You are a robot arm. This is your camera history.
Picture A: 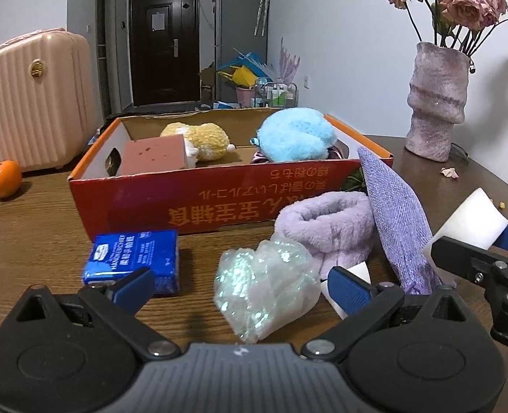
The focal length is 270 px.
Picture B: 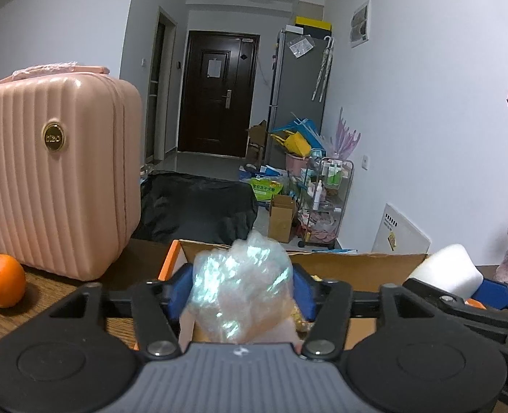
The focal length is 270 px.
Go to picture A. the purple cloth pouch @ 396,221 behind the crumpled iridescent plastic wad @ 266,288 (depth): 4 cm
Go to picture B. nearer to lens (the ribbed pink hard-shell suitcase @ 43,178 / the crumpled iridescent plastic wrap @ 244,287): the crumpled iridescent plastic wrap
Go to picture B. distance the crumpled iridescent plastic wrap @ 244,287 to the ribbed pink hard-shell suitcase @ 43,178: 23 cm
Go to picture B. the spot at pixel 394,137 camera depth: 127 cm
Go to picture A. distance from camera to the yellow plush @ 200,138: 36 cm
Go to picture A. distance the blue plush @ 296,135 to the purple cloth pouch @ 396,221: 14 cm
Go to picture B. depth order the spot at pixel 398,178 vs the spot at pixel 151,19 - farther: the spot at pixel 151,19
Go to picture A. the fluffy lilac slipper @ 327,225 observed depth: 19 cm
